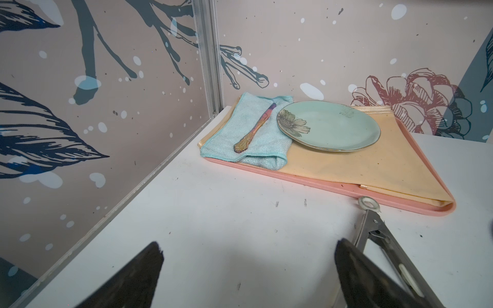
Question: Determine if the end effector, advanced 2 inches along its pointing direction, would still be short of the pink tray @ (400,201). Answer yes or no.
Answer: Yes.

